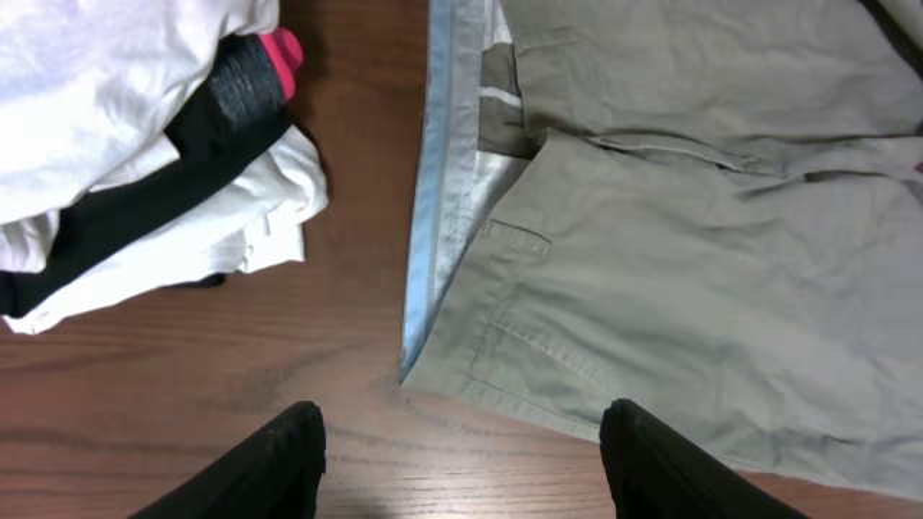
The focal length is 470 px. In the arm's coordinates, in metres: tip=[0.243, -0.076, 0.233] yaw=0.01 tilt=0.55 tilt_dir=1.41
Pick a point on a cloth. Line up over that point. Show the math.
Cloth: pixel (238, 232)
Where the gripper would land: (430, 334)
Offset right in the picture: about -0.122 m
Offset up in the picture: about 0.066 m
Picture right, in the arm's axes = (cos(yaw), sin(yaw)) = (cos(0.01), sin(0.01)) = (1.000, 0.010)
Picture up, in the arm's axes = (-sin(yaw), cos(yaw)) = (-0.010, 1.000)
Move = offset right * picture right + offset up * picture up = -0.122 * (1.000, 0.010) + 0.066 * (-0.010, 1.000) = (-0.123, 0.065) m
New position = tip + move = (0.243, -0.076) + (-0.123, 0.065) = (0.120, -0.011) m
Length of the move = sqrt((-0.123)^2 + 0.065^2) = 0.139 m
Lined up already (within 0.02 m)? 0.139 >= 0.02, so no
